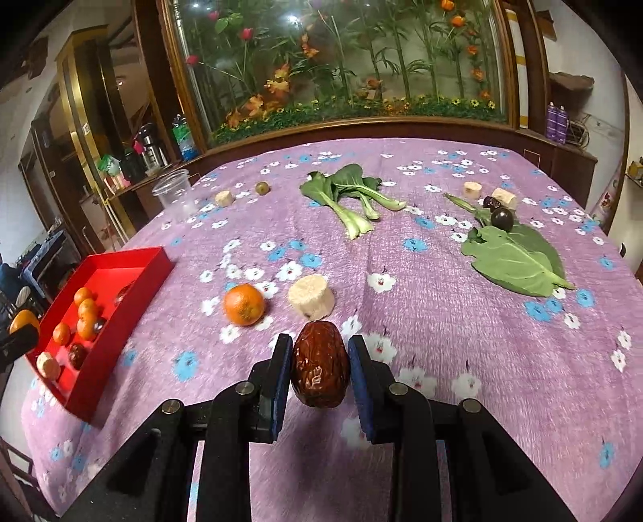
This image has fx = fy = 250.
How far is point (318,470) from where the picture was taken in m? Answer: 0.105
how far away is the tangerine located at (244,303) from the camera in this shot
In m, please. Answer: 0.181
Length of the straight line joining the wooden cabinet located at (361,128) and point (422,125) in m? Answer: 0.307
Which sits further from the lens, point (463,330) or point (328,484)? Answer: point (463,330)
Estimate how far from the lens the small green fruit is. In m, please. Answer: 0.396
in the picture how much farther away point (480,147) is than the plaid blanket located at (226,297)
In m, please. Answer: Not in the image
